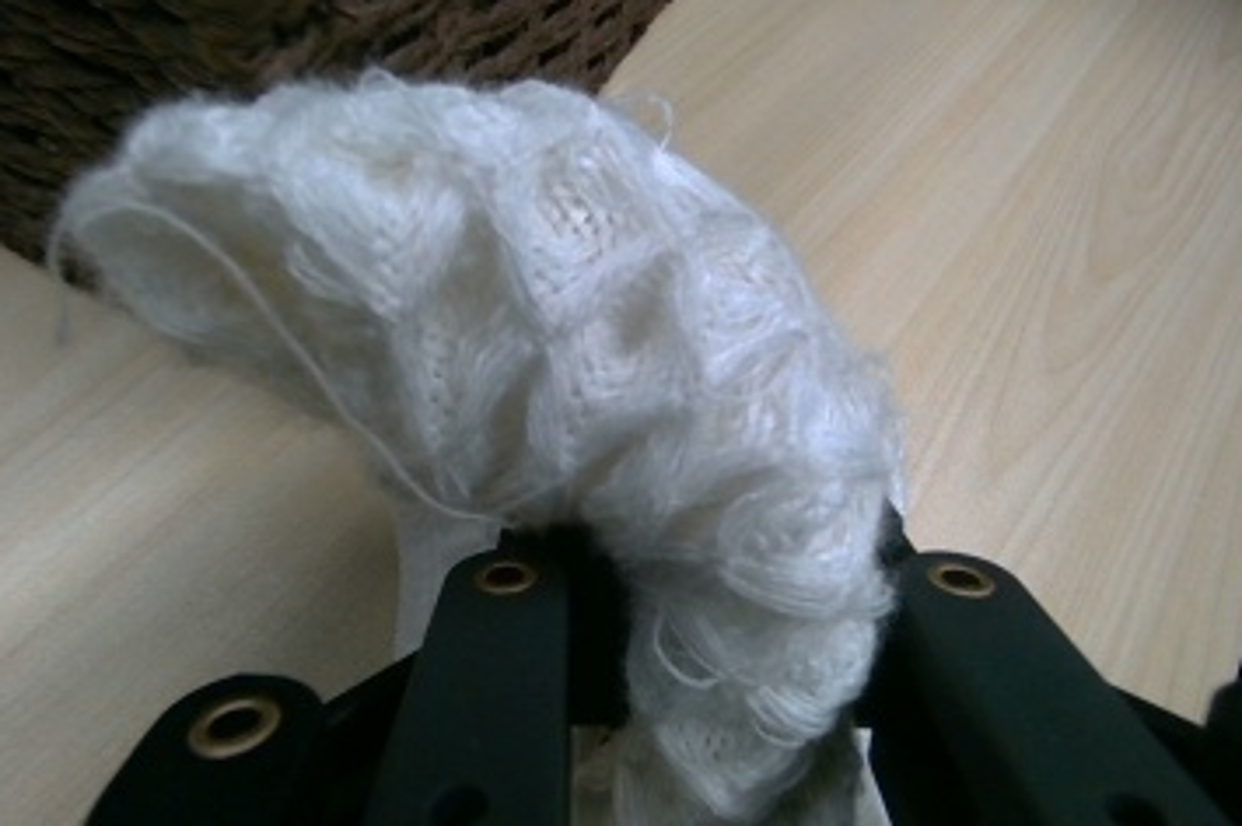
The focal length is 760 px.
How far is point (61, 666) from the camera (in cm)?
12.3
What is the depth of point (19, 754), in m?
0.12
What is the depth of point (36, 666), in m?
0.12
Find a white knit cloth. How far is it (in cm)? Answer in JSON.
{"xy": [579, 372], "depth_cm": 6.7}
